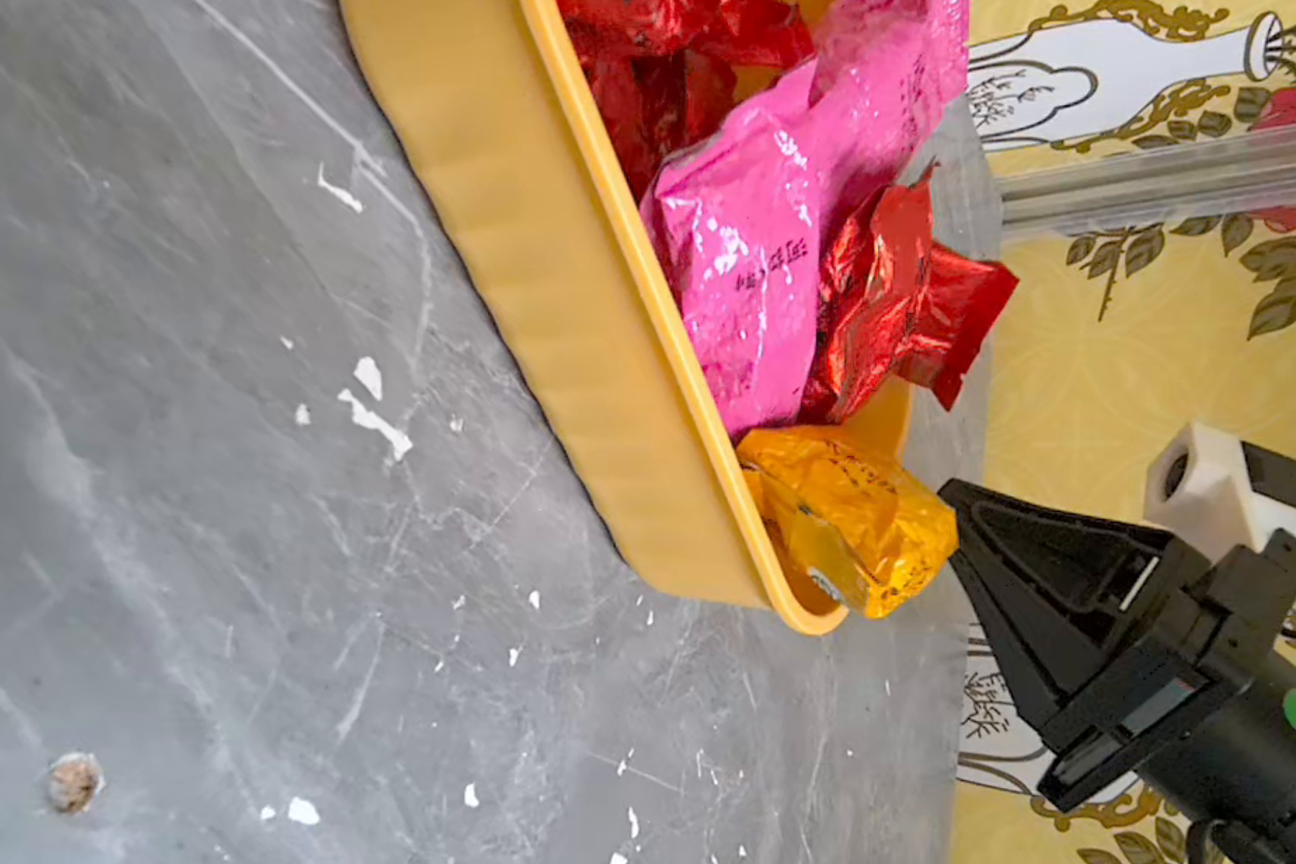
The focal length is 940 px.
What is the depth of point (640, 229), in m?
0.203
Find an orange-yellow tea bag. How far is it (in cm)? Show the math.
Pixel: (854, 521)
Edge pixels: (744, 439), (930, 578)
Size in the image = sqrt((930 - 744)^2 + (578 - 439)^2) = 232 px
Physical size ≈ 6.5 cm
Distance = focal length * physical size / size in the image = 940 * 6.5 / 232 = 26.3 cm
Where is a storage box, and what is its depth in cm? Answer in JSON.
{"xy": [477, 104], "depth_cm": 20.1}
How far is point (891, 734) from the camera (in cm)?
57.5
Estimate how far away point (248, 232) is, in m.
0.197
